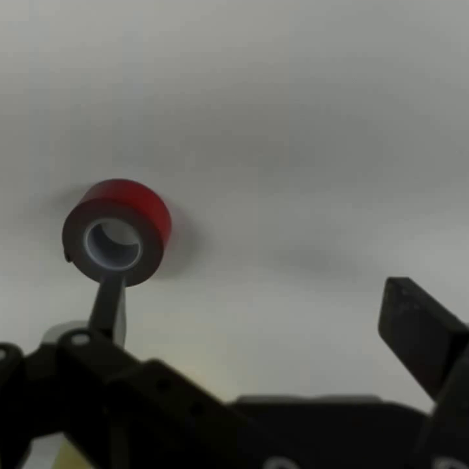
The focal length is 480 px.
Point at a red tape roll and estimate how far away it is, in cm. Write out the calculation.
Pixel: (127, 217)
Opposite edges: (99, 281), (133, 181)
Apparent size = √((133 - 99)² + (281 - 181)²) = 106 px
Real size ≈ 5.5 cm
Depth = focal length · real size / apparent size = 480 · 5.5 / 106 = 24.9 cm
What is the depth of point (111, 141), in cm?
24.0
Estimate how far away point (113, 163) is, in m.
0.246
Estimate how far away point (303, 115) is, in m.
0.217
